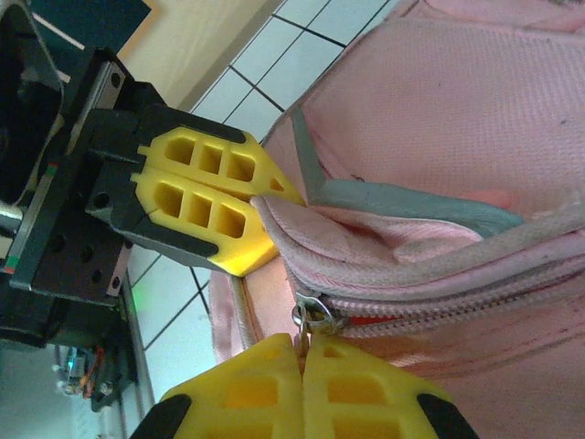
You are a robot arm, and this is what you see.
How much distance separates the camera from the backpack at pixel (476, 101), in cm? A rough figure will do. approx. 19 cm
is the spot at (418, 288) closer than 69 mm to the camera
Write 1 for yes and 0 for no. 0
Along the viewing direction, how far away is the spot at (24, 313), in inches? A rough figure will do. approx. 14 in
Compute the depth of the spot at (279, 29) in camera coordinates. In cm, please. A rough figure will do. approx. 52 cm
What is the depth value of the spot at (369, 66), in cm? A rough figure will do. approx. 25 cm
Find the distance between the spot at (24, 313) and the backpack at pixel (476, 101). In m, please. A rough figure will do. approx. 0.43 m
